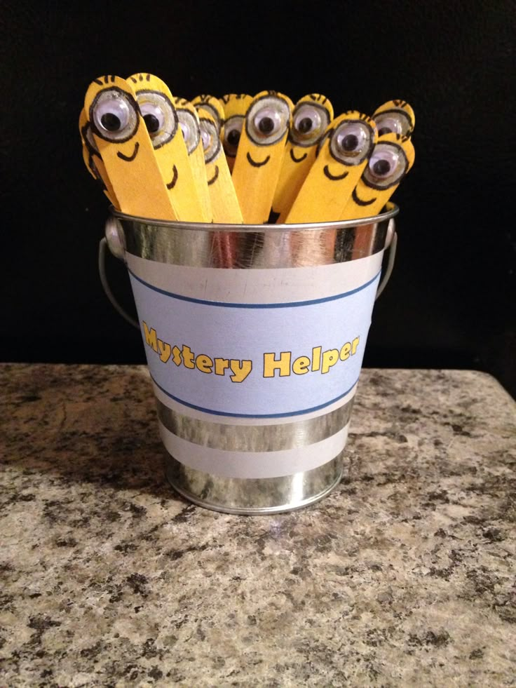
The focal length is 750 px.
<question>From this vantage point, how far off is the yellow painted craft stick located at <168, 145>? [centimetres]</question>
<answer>27.5</answer>
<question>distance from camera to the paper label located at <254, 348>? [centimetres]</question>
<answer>27.3</answer>
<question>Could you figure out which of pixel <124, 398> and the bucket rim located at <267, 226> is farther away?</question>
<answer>pixel <124, 398></answer>
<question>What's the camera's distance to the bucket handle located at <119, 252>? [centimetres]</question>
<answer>30.0</answer>
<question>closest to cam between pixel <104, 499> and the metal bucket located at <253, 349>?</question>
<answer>metal bucket located at <253, 349></answer>
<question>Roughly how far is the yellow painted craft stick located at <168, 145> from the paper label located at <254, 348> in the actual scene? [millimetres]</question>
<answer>81</answer>
